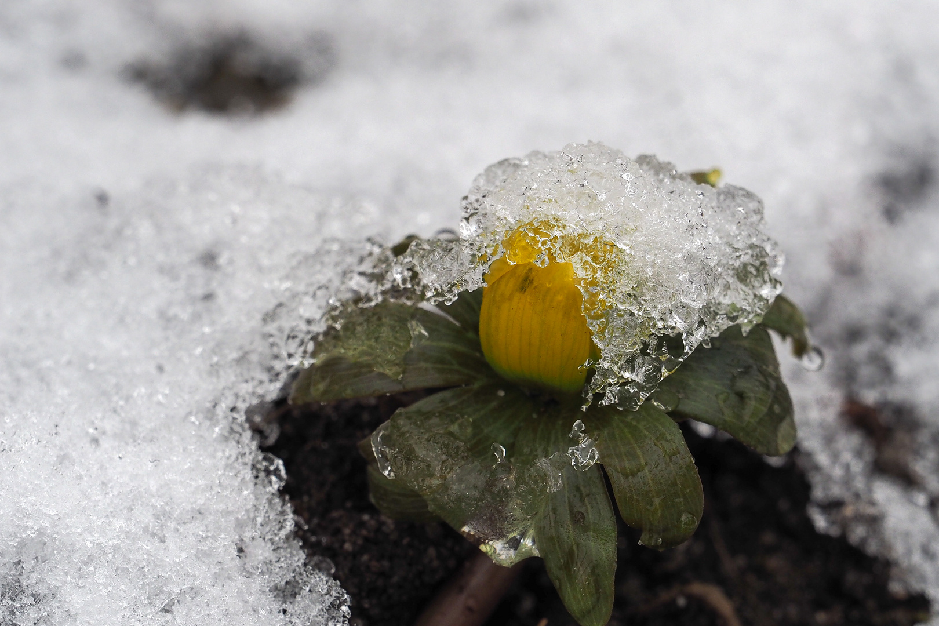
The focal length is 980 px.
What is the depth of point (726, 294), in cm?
11.6
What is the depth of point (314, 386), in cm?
12.0
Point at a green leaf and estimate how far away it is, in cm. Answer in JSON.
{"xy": [390, 355], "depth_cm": 12.1}
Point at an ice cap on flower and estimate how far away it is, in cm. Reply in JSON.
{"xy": [616, 253], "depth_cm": 10.9}
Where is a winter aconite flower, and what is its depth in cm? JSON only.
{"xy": [535, 320], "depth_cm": 11.2}
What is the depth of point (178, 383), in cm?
13.1
